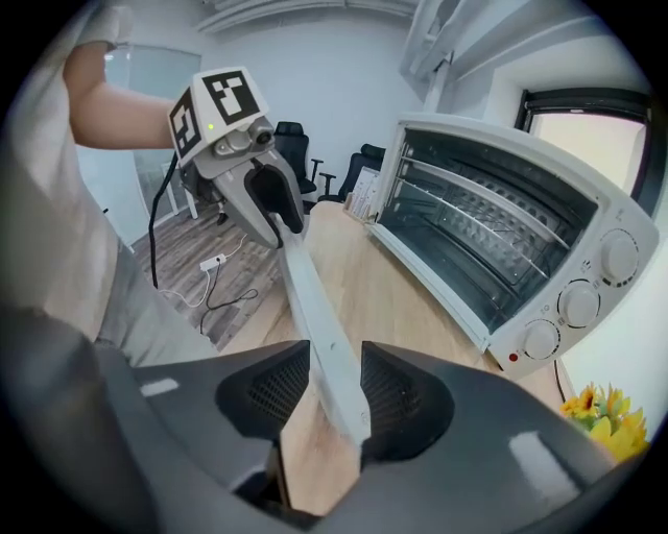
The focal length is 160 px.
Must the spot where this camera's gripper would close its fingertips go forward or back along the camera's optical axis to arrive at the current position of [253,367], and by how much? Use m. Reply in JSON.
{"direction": "back", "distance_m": 0.050}

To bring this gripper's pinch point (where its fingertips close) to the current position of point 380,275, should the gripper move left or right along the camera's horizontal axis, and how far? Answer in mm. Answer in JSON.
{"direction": "right", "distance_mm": 84}

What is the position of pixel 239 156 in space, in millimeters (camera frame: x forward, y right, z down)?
(127, -100, -112)

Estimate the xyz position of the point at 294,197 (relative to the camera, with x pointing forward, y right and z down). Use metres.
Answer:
(0.192, -0.055, -0.088)

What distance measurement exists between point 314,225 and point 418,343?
324mm

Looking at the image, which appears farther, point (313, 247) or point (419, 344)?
point (313, 247)

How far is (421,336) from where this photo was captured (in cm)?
19.0

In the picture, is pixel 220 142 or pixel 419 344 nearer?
pixel 220 142

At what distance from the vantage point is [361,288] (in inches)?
9.51

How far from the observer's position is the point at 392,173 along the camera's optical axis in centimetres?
29.1

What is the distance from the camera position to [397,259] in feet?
1.051

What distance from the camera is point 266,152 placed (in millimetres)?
157

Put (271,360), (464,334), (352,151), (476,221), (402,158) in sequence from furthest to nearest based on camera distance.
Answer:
(352,151) > (402,158) > (464,334) > (476,221) > (271,360)

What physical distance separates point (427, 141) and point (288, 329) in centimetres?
40.9

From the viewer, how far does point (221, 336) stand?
2.514 feet

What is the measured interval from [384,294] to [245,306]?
1.009 meters

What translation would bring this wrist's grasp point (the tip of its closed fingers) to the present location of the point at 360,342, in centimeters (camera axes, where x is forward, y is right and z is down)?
(6.8, 3.5, 3.9)

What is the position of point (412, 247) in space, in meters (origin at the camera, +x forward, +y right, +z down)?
(0.313, 0.162, -0.037)

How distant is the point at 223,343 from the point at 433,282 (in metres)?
1.052

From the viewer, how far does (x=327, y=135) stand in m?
1.596

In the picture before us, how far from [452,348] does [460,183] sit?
0.793 feet

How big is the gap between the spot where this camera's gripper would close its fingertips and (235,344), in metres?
0.119

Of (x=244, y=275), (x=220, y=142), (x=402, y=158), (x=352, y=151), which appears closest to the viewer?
(x=220, y=142)

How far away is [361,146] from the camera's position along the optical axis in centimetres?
161.1

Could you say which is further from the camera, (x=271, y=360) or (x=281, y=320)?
(x=281, y=320)

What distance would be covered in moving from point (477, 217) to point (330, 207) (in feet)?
1.430

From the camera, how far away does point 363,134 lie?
1518 mm
